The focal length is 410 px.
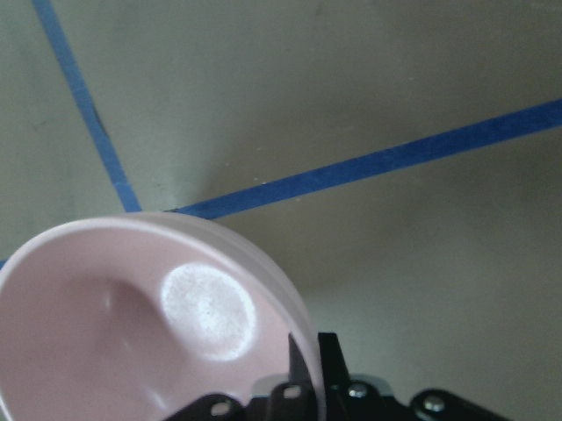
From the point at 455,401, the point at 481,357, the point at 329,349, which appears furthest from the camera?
the point at 481,357

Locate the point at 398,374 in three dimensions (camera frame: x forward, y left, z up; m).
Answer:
(0.202, -0.057, -0.080)

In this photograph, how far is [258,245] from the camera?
20.1 cm

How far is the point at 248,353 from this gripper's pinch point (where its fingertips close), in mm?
46

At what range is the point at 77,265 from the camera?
0.577ft

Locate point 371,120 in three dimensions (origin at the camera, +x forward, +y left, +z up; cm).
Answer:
(17.0, -3.7, 3.8)

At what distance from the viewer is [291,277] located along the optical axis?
201mm

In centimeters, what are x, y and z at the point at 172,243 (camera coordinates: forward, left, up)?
(18.1, 4.9, -1.4)

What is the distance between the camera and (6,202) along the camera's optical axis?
234mm

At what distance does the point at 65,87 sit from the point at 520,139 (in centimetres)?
20.8

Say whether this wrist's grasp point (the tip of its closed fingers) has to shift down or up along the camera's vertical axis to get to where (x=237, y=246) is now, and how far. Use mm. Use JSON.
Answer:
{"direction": "up", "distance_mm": 44}

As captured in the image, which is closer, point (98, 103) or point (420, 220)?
point (420, 220)

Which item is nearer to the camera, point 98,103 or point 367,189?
point 367,189

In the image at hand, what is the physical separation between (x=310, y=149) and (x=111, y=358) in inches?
5.36

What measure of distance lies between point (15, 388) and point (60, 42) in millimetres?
157

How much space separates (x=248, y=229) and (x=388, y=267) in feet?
0.226

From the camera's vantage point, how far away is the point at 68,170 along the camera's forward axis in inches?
8.53

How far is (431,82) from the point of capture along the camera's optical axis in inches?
6.30

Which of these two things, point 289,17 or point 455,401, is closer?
point 455,401

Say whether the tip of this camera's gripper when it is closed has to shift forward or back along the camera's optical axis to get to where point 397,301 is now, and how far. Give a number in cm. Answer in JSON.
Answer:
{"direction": "forward", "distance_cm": 3.1}

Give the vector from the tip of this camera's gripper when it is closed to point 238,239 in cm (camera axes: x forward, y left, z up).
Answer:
(1.3, 3.1, 4.6)

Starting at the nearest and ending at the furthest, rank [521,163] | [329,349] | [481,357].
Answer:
[329,349], [521,163], [481,357]

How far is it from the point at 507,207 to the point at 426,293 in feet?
0.167

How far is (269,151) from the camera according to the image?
185 mm

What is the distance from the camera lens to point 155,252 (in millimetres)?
185

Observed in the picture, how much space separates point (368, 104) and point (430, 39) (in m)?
0.033

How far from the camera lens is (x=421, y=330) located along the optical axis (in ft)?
0.629
